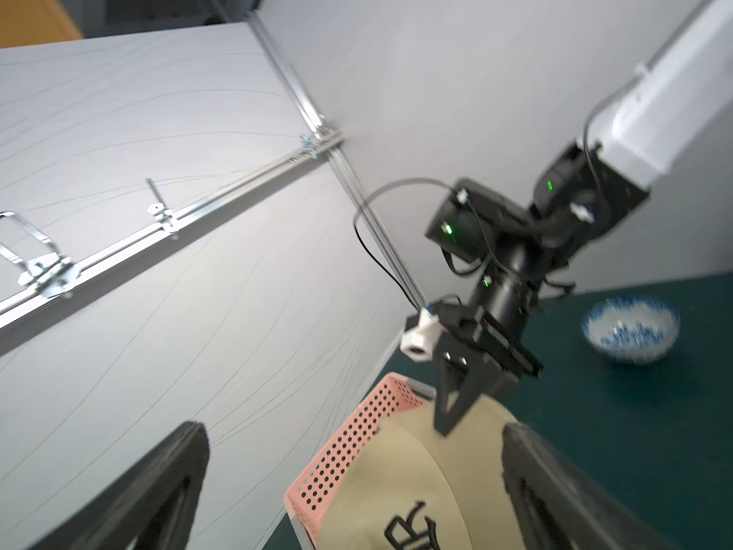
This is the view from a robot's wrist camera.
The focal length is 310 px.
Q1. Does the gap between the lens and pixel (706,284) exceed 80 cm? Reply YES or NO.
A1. NO

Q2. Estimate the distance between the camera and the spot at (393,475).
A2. 26.7 cm

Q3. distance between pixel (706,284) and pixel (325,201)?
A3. 76.6 cm

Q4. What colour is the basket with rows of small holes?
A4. Salmon pink

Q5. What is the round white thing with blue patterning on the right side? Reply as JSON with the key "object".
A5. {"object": "bowl"}

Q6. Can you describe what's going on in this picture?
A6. A black robot arm with small green lights reaches in from the upper right, its gripper close to a beige item with dark lettering that sits at a perforated basket. A patterned bowl rests on the dark green surface to the right. Behind them are pale panels and a metal rail frame, and two dark gripper fingers show at the bottom edge.

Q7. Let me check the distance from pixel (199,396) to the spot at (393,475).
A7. 46.7 cm

